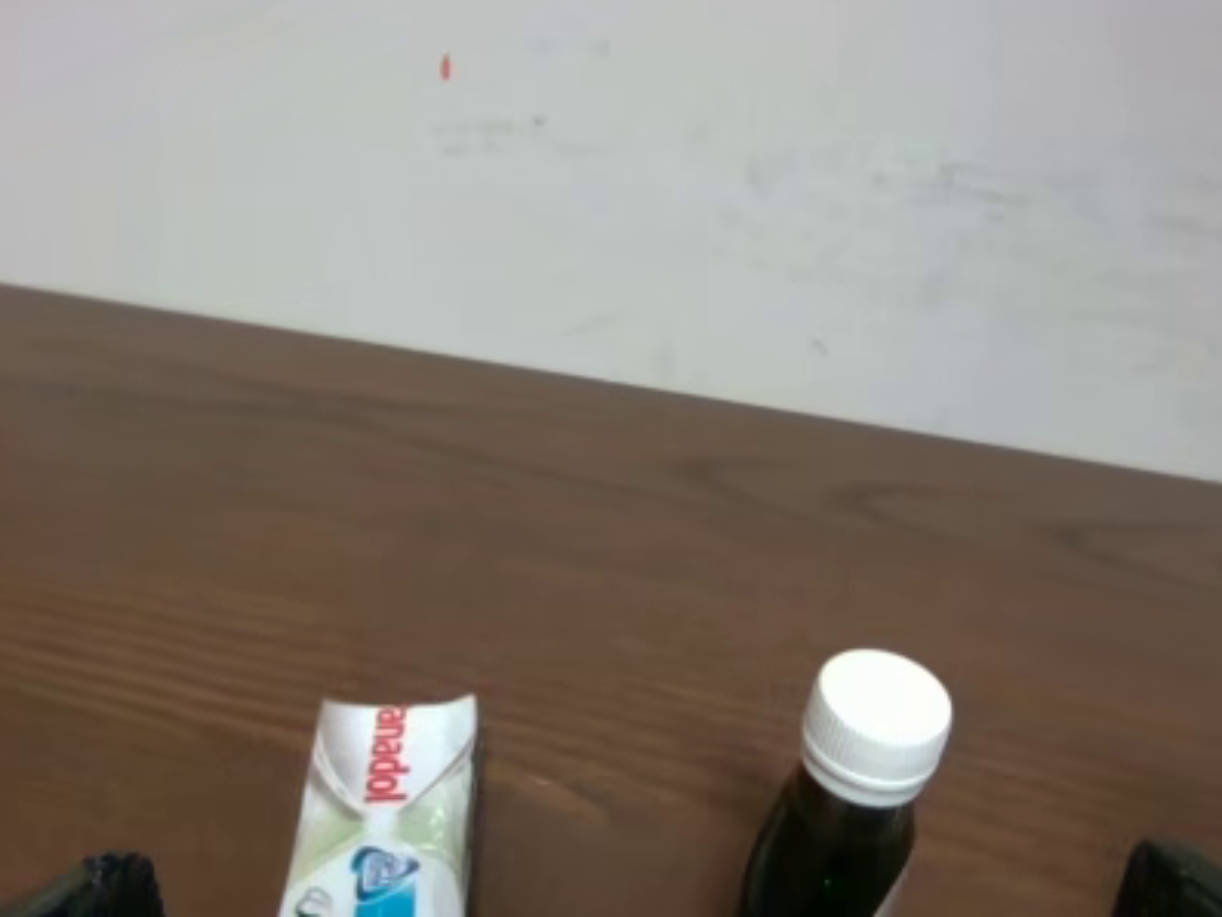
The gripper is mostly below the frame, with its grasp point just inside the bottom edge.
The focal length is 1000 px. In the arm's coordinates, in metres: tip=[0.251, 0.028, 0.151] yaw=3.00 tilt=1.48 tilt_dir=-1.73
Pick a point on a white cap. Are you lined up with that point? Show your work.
White cap: pixel (878, 706)
Going straight down, the gripper lands: below the picture
Offset right in the picture ≈ 0.065 m
Offset up in the picture ≈ 0.100 m
Picture right, in the arm's axes = (cos(yaw), sin(yaw)) = (cos(3.00), sin(3.00)) = (-0.990, 0.141)
Picture up, in the arm's axes = (-sin(yaw), cos(yaw)) = (-0.141, -0.990)
Move = offset right × picture right + offset up × picture up = 0.065 × (-0.990, 0.141) + 0.100 × (-0.141, -0.990) = (-0.078, -0.090) m
New position = tip + move = (0.251, 0.028) + (-0.078, -0.090) = (0.173, -0.062) m
Distance to move = √((-0.078)² + (-0.090)²) = 0.119 m
Lined up (within 0.02 m)? 0.119 ≥ 0.02, so no
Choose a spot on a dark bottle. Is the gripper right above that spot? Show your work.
Dark bottle: pixel (832, 850)
Going straight down, the gripper lands: below the picture
Offset right in the picture ≈ 0.061 m
Offset up in the picture ≈ 0.089 m
Picture right, in the arm's axes = (cos(yaw), sin(yaw)) = (cos(3.00), sin(3.00)) = (-0.990, 0.141)
Picture up, in the arm's axes = (-sin(yaw), cos(yaw)) = (-0.141, -0.990)
Move = offset right × picture right + offset up × picture up = 0.061 × (-0.990, 0.141) + 0.089 × (-0.141, -0.990) = (-0.073, -0.080) m
New position = tip + move = (0.251, 0.028) + (-0.073, -0.080) = (0.178, -0.052) m
Distance to move = √((-0.073)² + (-0.080)²) = 0.108 m
Lined up (within 0.02 m)? 0.108 ≥ 0.02, so no
